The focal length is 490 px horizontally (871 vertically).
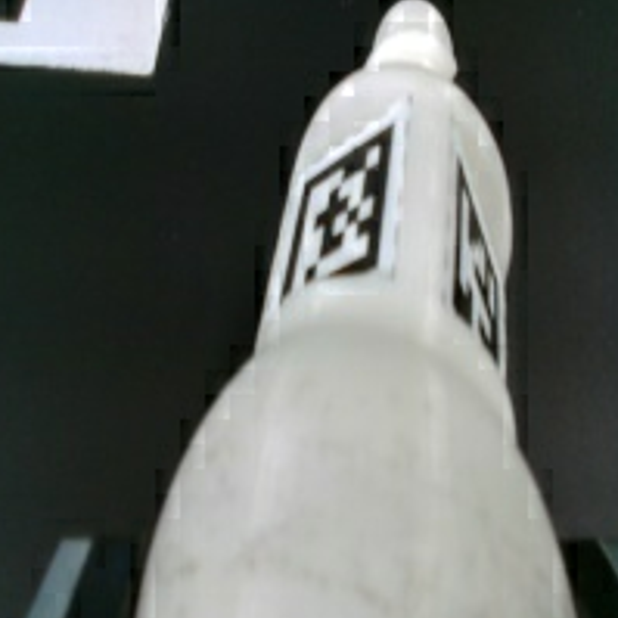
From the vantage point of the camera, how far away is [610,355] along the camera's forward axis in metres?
0.118

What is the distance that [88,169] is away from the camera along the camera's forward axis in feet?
0.472

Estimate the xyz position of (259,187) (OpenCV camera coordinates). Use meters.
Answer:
(-0.014, -0.019, 0.139)

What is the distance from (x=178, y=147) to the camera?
14.5 cm

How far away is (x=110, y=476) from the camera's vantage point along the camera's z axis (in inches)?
4.52

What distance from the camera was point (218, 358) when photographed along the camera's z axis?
0.123 m

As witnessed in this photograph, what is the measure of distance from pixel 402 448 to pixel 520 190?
0.098 metres

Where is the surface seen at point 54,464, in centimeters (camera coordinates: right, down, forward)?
(-6.0, 2.1, 11.6)

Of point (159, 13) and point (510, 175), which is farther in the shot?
point (159, 13)

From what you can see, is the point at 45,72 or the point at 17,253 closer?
the point at 17,253

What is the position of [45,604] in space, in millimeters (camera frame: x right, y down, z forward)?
(-38, 24, 71)

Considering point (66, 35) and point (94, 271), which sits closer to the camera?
point (94, 271)

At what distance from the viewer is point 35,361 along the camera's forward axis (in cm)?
12.5

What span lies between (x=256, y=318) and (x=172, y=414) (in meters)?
0.025

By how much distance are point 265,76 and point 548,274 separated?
0.087m

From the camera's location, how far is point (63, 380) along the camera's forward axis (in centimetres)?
12.3

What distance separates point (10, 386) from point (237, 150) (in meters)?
0.068

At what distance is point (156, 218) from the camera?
13.7cm

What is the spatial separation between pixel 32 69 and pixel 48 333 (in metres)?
0.059

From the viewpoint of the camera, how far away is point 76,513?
11.2 centimetres

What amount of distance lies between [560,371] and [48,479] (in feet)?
0.400
